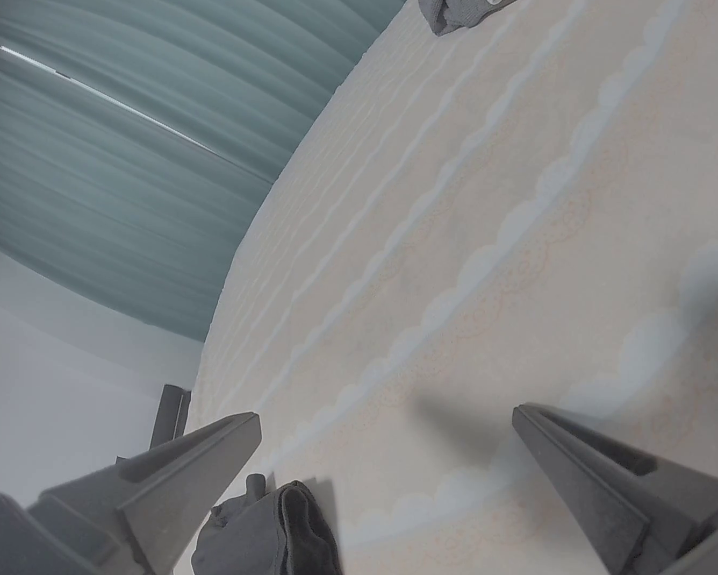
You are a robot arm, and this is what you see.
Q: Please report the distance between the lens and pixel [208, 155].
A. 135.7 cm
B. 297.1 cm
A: A
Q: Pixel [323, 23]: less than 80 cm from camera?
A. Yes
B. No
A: B
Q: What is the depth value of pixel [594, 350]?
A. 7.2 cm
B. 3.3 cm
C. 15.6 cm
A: A
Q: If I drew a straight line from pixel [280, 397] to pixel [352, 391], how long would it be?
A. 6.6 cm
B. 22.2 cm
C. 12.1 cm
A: C
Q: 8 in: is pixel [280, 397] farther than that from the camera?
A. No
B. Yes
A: B
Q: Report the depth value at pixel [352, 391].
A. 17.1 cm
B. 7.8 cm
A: A
